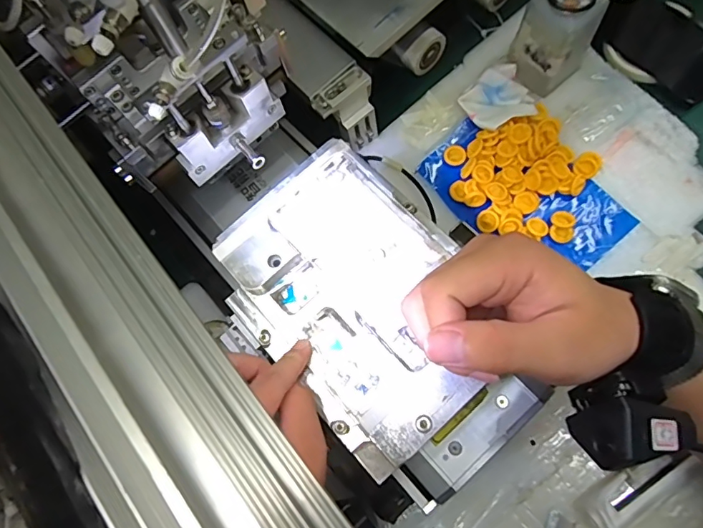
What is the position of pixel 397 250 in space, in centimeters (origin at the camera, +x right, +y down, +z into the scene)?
(3.0, -0.9, 31.7)

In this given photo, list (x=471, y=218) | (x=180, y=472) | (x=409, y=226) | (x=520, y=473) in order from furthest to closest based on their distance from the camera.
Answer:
(x=471, y=218) → (x=520, y=473) → (x=409, y=226) → (x=180, y=472)

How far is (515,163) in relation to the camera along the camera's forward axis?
0.439m

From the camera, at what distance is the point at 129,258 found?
0.384 feet

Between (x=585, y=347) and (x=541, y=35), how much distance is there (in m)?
0.311

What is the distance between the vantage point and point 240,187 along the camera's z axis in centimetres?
39.9

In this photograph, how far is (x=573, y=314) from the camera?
0.698ft

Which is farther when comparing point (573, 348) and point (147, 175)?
point (147, 175)

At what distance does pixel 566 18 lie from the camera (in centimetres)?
39.4

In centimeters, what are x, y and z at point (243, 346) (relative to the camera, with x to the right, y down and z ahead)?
(-7.9, 6.0, 34.7)

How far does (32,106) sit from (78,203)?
45mm

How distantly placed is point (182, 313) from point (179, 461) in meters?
0.040

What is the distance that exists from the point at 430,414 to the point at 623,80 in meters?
0.386

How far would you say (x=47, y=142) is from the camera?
13.1 centimetres

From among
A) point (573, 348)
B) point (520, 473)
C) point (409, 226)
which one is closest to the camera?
point (573, 348)

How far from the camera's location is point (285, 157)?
406 millimetres

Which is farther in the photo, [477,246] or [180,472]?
[477,246]

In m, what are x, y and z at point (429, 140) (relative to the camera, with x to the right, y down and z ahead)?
(0.074, -0.117, 0.462)

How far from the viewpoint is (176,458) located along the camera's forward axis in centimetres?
8.4

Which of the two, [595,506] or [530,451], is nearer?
[595,506]

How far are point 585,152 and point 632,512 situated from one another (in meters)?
0.300

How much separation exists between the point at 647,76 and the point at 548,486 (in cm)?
38.9

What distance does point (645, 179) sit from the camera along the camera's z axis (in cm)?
43.2
